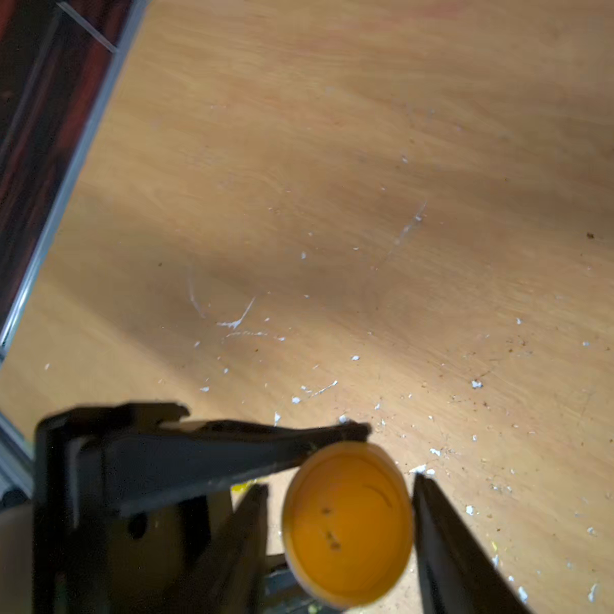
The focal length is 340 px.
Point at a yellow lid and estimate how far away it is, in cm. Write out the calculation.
Position in the image: (348, 523)
Edge pixels: (282, 534), (412, 514)
Apparent span = sqrt((412 - 282)^2 + (534 - 514)^2) = 132 px
Physical span ≈ 3.1 cm
Depth = focal length * physical span / apparent span = 340 * 3.1 / 132 = 8.0 cm
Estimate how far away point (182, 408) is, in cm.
14.3
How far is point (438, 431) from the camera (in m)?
0.281
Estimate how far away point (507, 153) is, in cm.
28.6
